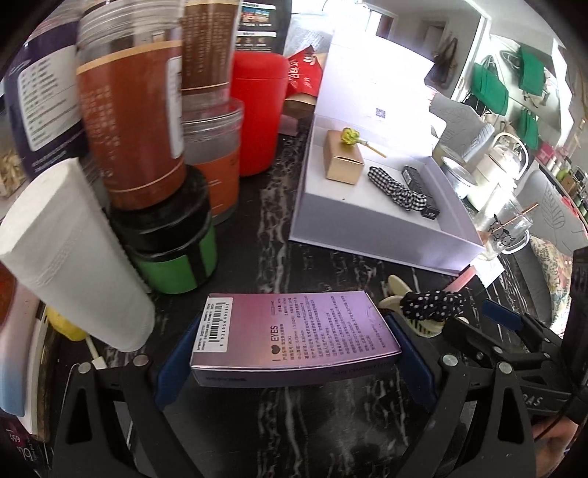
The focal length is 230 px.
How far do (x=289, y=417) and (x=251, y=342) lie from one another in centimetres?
8.7

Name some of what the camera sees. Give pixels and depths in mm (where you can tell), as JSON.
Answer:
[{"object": "white roll", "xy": [70, 254]}, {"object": "red canister", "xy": [257, 110], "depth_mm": 201}, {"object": "purple carton", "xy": [294, 338], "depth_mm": 92}, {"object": "green-banded jar", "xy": [173, 257], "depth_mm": 128}, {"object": "open lilac box", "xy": [370, 224], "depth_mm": 193}]

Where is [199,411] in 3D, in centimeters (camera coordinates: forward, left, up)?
(11.4, 6.3, -11.1)

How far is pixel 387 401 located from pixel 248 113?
0.293m

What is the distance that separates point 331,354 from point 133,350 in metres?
0.145

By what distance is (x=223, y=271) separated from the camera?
187 millimetres

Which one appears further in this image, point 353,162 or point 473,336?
point 353,162

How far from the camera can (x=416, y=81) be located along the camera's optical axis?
0.334 meters

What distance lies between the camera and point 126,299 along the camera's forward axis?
0.359 ft

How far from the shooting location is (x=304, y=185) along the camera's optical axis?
19.1 centimetres

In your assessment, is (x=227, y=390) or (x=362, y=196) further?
(x=362, y=196)

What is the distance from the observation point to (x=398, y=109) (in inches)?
12.77

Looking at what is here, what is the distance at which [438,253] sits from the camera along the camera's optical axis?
0.688 feet

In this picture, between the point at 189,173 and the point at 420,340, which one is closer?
the point at 420,340

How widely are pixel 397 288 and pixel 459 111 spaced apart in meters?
0.840

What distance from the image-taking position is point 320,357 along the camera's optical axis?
8.3 cm

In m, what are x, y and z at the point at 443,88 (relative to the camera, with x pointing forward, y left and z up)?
(1.335, -1.408, 1.498)

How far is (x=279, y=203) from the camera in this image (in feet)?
0.828
